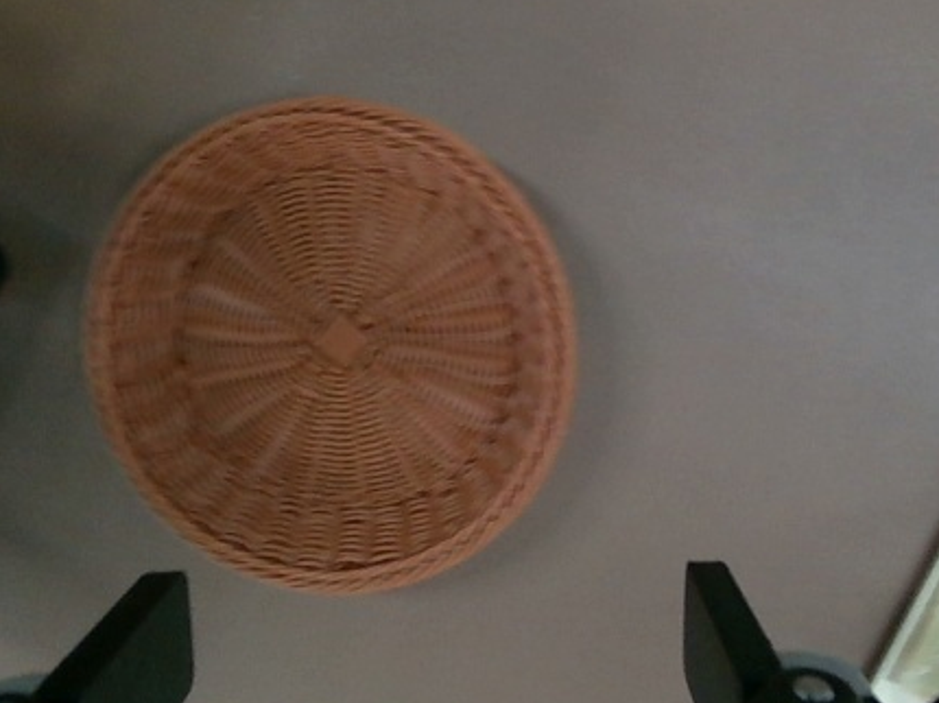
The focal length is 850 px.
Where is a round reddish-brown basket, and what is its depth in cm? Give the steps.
Pixel: (330, 337)
Edge pixels: (330, 99), (330, 590)
Size in the image = 590 - 99 = 491 px
Real size: about 29.5 cm
Distance from the camera = focal length * real size / size in the image = 850 * 29.5 / 491 = 51.1 cm
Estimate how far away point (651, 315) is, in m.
0.540
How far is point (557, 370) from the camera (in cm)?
49.1
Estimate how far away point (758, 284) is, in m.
0.535
